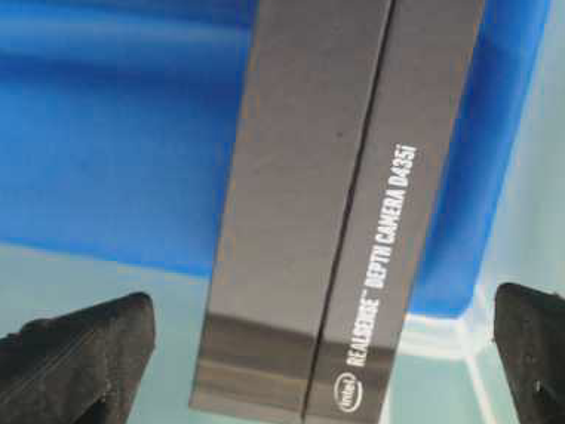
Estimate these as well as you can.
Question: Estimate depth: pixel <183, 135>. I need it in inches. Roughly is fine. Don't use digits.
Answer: Thirteen inches.

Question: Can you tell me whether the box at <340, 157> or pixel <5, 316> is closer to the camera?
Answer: The box at <340, 157>.

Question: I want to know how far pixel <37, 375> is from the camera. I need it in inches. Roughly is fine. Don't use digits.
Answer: Four inches.

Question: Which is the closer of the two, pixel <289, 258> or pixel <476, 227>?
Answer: Pixel <289, 258>.

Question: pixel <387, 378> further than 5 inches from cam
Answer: Yes.

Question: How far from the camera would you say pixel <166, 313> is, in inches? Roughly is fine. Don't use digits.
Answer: Fourteen inches.

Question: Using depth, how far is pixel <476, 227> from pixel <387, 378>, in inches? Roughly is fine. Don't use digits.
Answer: Four inches.

